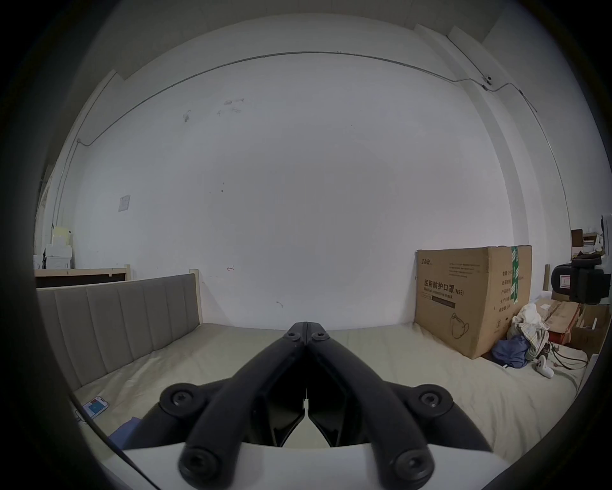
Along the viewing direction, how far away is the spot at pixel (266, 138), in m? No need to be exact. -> roughly 1.18 m
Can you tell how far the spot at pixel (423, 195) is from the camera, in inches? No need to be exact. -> roughly 44 in
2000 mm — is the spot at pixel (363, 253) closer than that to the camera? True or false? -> true
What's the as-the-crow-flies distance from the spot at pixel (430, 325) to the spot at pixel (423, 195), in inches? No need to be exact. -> roughly 35 in
